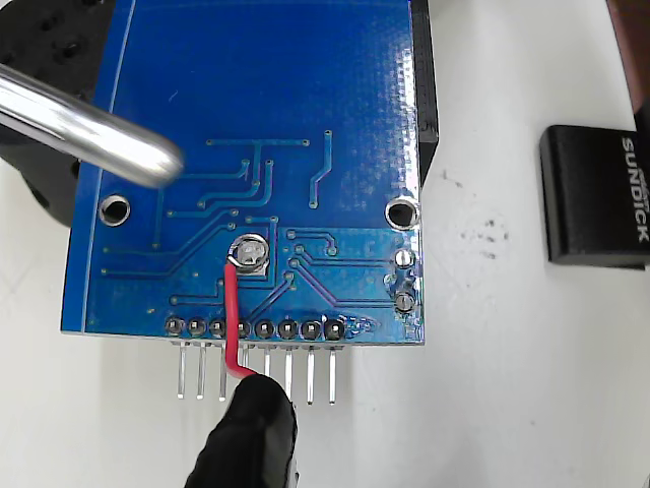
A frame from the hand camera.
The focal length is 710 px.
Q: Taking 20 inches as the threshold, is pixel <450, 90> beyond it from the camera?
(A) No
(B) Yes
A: A
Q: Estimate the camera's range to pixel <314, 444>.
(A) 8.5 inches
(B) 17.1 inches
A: A
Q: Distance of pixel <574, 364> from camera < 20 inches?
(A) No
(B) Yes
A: B
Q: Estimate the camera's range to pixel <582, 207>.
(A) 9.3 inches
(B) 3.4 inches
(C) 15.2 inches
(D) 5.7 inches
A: A
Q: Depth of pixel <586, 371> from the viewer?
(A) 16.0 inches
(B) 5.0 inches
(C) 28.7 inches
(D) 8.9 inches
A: D
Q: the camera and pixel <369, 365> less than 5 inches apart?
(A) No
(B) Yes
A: A
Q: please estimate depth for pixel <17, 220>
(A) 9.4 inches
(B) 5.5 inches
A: A
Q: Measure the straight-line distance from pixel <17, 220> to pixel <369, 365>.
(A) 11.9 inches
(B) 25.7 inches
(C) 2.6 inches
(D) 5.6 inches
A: D
